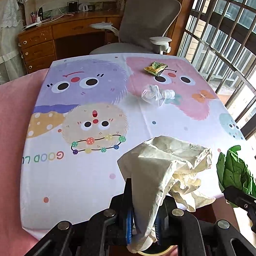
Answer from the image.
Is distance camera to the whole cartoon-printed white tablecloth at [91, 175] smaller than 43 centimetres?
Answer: Yes.
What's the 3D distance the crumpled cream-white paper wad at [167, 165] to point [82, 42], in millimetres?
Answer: Roughly 1563 millimetres in a straight line.
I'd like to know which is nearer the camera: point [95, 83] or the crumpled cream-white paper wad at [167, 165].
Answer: The closer one is the crumpled cream-white paper wad at [167, 165].
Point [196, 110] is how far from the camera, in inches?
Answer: 17.9 inches, roughly.
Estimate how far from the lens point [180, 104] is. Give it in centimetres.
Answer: 46.4 centimetres or so.
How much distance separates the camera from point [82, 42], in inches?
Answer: I'd estimate 50.5 inches.
